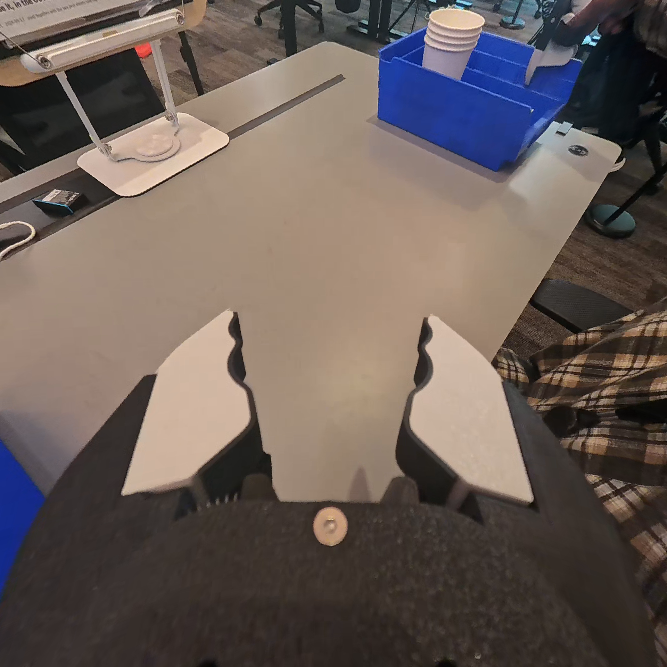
Which is nearest the camera out of the surface at 162,420 and the surface at 158,6?
The surface at 162,420

Which is nearest the camera out of the surface at 587,242 and the surface at 8,26?
The surface at 8,26

Which is nearest the camera out of the surface at 295,304 and the surface at 154,379?
The surface at 154,379

Report the depth value at the surface at 16,30.
30.2 cm

Say how far the surface at 8,26 is from the surface at 587,242.
202.6 cm

